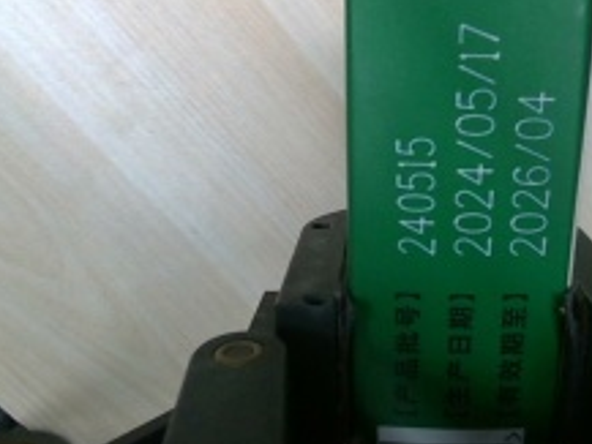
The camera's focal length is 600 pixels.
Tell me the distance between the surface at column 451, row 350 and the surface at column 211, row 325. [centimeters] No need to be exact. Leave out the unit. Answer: 18
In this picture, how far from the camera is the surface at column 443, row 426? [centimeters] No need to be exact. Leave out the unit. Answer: 8
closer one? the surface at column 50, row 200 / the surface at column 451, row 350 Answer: surface at column 451, row 350
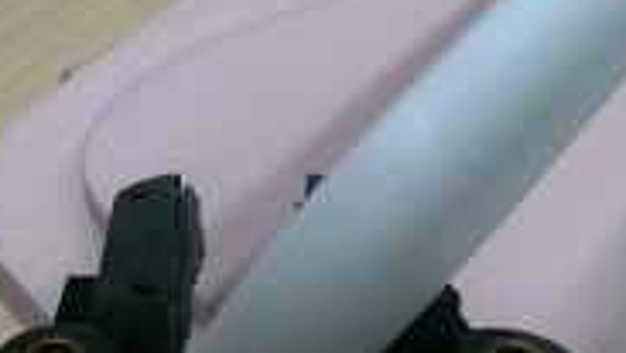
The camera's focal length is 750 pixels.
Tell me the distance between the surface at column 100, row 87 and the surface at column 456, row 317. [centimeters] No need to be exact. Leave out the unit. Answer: 9
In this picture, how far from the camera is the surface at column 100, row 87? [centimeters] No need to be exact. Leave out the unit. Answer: 15
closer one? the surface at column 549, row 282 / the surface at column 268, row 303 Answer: surface at column 268, row 303
